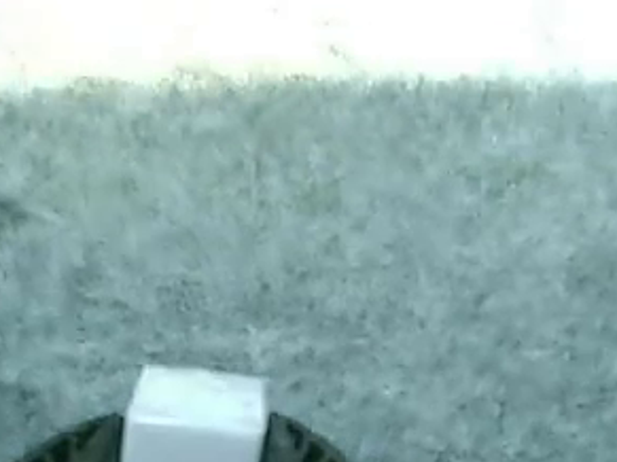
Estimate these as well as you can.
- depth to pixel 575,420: 19 cm
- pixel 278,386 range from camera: 19 cm
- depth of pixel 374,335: 20 cm
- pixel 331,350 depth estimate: 20 cm
